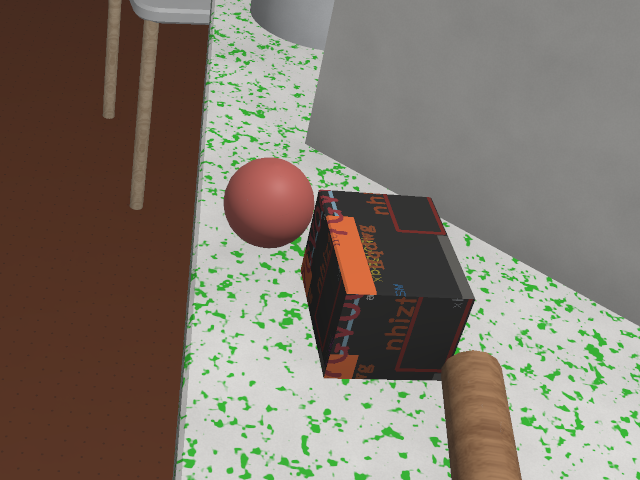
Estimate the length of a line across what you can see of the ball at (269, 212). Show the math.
Physical size ≈ 4.1 cm
Edge pixels: (269, 157), (269, 247)
Apparent size = 247 - 157 = 90 px
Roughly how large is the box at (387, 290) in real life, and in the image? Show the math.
Physical size ≈ 8.2 cm
Edge pixels: (386, 379), (389, 194)
Apparent size = √((389 - 386)² + (379 - 194)²) = 185 px
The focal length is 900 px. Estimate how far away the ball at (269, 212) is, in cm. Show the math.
Depth = focal length · physical size / apparent size = 900 · 4.1 / 90 = 41.0 cm
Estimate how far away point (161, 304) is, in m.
1.701
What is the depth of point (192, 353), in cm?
36.6
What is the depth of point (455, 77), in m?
0.443
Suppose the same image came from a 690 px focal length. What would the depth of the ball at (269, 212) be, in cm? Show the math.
Depth = focal length · physical size / apparent size = 690 · 4.1 / 90 = 31.4 cm
